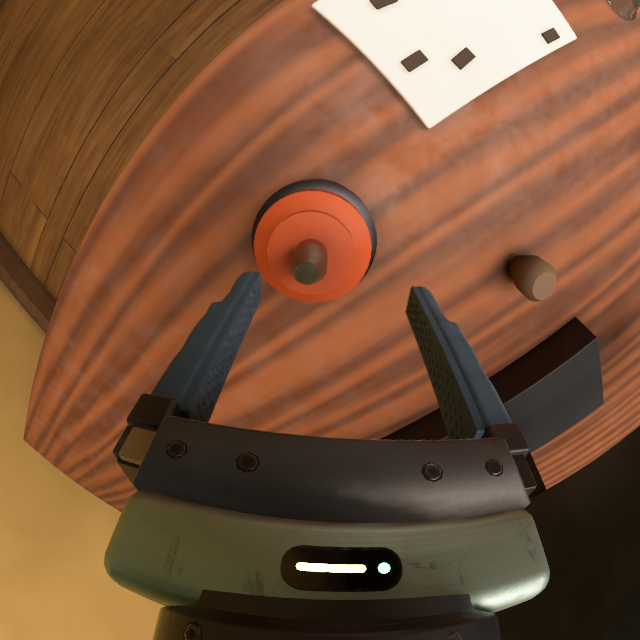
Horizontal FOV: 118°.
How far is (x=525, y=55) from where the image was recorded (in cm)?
16.1

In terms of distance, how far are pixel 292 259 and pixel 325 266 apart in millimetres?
23

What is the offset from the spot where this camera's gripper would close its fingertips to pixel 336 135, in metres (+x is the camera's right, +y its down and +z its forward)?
(0.006, -0.139, 0.060)

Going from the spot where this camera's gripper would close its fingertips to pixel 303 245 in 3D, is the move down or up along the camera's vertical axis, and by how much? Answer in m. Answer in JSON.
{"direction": "up", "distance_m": 0.038}

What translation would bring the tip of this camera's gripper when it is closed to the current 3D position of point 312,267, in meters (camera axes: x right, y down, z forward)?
(-0.013, -0.019, 0.032)

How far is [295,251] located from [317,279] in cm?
2.6

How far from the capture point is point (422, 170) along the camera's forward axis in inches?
9.37

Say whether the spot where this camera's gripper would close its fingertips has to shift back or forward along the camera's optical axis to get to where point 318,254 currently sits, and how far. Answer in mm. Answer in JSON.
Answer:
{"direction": "forward", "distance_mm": 37}

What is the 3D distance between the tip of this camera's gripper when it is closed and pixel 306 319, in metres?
0.155

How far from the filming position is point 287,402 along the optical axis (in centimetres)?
38.4

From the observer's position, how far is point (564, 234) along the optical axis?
0.252 meters

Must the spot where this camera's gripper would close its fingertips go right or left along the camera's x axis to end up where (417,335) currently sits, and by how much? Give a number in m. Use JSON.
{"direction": "right", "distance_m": 0.038}

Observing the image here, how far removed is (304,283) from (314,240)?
0.040 meters

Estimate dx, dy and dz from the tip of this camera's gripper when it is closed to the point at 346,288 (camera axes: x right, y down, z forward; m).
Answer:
(0.014, -0.011, 0.092)

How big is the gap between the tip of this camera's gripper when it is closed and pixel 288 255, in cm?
8.3

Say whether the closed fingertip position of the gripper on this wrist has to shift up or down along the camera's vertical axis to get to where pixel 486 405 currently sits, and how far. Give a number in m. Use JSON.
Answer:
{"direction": "down", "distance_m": 0.042}

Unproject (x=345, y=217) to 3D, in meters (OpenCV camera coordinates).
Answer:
(0.019, -0.078, 0.226)

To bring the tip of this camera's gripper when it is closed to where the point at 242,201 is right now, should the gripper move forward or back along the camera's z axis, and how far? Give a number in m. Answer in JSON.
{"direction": "forward", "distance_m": 0.092}

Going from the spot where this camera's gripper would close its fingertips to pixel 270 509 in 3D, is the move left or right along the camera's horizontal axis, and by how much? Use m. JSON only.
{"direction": "left", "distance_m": 0.017}

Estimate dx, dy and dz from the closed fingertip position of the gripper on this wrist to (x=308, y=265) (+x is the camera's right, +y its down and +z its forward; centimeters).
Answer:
(-1.6, -2.0, 3.2)
